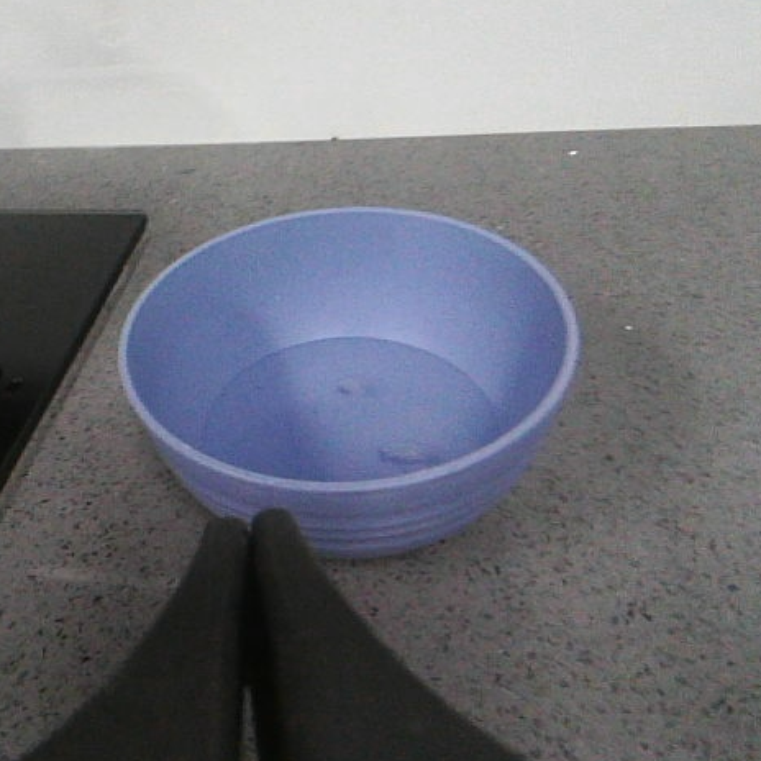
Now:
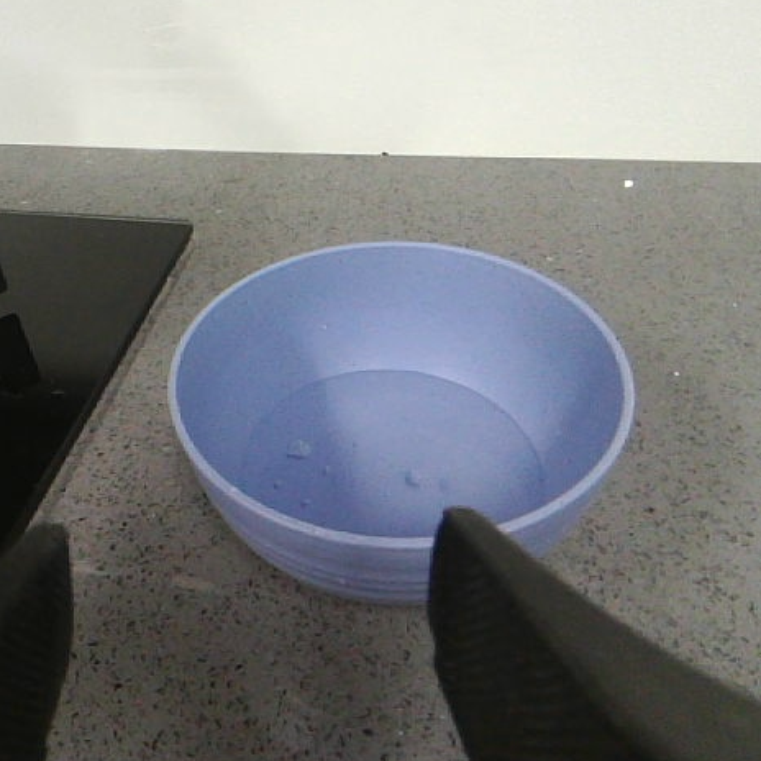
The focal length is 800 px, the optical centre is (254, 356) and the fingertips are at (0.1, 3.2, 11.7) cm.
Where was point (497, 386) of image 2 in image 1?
[451, 345]
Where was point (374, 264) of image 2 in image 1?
[321, 232]
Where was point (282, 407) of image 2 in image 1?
[241, 379]
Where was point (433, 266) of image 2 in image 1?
[379, 230]
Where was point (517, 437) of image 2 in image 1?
[471, 391]
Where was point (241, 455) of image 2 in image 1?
[201, 426]
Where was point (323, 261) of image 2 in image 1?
[270, 231]
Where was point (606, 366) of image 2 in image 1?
[550, 314]
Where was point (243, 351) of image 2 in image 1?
[196, 324]
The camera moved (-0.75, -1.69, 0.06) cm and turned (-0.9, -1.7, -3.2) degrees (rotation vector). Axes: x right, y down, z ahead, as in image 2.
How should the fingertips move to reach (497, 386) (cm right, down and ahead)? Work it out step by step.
Match in image 1: (451, 345)
Lens distortion: small
With the camera's turn undone = (451, 345) rotated by (0.9, 1.7, 3.2) degrees = (477, 344)
Shift in y = 344 − 386 = -42 px
Pixels from centre = 344 − 356 = -12 px
Depth = (focal length × move down − pixels from centre × move ahead) / shift = (800 × (-1.69) − (-12) × 0.06) / (-42) = (-1352 − (-0.72)) / (-42) = -1351.28 / (-42) = 32.2 cm
Right of the camera = (x − centre x) × depth / focal length = (497 − 254) × 32.2 / 800 = 9.8 cm
Down from the camera = (y − centre y) × depth / focal length = (386 − 356) × 32.2 / 800 = 1.2 cm
From the fingertips = (right, down, depth) − fingertips = (9.8, 1.2, 32.2) − (0.1, 3.2, 11.7) = (9.7, -2.0, 20.5) cm
Between the fingers? no
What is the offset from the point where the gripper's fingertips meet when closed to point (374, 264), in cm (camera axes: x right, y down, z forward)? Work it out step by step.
Match in image 1: (321, 232)
Lens distortion: small
With the camera's turn undone = (321, 232) rotated by (0.9, 1.7, 3.2) degrees = (352, 223)
Shift in y = 223 − 264 = -41 px
Pixels from centre = 223 − 356 = -133 px
Depth = (focal length × move down − pixels from centre × move ahead) / shift = (800 × (-1.69) − (-133) × 0.06) / (-41) = (-1352 − (-7.98)) / (-41) = -1344.02 / (-41) = 32.8 cm
Right of the camera = (x − centre x) × depth / focal length = (374 − 254) × 32.8 / 800 = 4.9 cm
Down from the camera = (y − centre y) × depth / focal length = (264 − 356) × 32.8 / 800 = -3.8 cm
From the fingertips = (right, down, depth) − fingertips = (4.9, -3.8, 32.8) − (0.1, 3.2, 11.7) = (4.8, -7.0, 21.1) cm
Between the fingers? no
